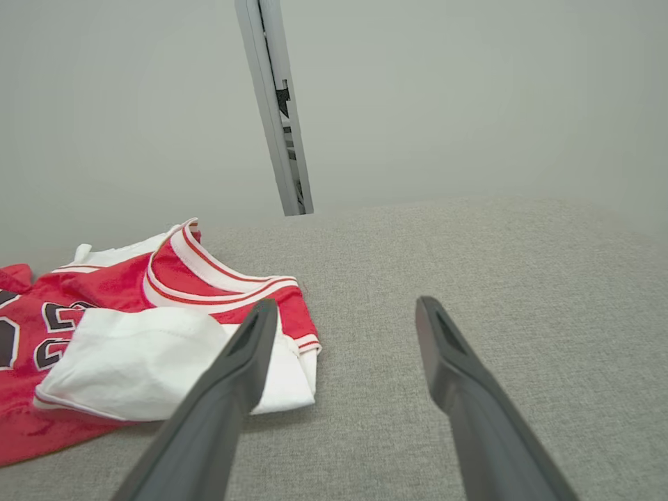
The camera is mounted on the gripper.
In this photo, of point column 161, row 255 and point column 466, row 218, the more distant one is point column 466, row 218.
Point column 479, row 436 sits 6.3 cm from the camera.
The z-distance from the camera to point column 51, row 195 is 73.1 cm.
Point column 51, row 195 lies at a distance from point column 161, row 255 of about 62.5 cm.
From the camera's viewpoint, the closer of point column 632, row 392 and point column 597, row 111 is point column 632, row 392.
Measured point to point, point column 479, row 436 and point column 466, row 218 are 36.3 cm apart.
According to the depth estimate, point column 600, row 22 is 60.7 cm from the camera.
